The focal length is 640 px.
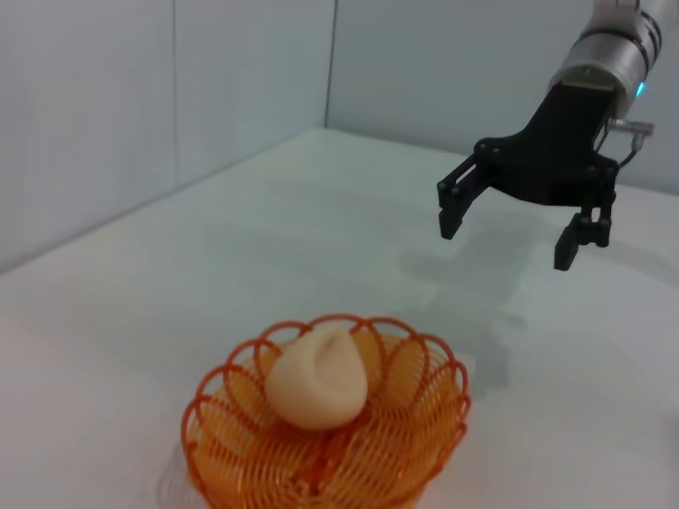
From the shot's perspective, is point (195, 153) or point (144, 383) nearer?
point (144, 383)

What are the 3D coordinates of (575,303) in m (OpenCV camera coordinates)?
(0.214, 0.041, 0.573)

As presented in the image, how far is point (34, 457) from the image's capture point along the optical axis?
0.363m

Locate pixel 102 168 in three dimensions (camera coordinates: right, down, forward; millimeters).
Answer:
(-207, -81, 586)

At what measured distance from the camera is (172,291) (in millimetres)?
526

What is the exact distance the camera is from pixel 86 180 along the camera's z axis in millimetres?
573

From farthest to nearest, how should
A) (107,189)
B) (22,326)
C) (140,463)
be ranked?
(107,189) > (22,326) > (140,463)

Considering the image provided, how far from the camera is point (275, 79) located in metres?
0.821

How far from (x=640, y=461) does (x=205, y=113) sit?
527 mm

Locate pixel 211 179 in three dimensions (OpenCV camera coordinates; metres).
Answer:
(-0.139, -0.090, 0.747)

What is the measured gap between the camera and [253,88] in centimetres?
77.9

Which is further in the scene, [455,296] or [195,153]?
[195,153]

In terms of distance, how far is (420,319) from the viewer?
523 millimetres

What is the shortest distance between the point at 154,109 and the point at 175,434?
353 mm

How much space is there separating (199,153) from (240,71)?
111 millimetres

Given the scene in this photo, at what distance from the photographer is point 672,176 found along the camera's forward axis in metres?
0.856

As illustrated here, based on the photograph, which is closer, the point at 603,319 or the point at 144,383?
the point at 144,383

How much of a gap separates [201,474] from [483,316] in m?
0.287

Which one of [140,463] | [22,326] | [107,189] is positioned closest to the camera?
[140,463]

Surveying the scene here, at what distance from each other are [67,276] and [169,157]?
188 millimetres

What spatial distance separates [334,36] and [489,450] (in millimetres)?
706

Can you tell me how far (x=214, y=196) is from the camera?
27.85 inches

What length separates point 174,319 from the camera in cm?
49.0
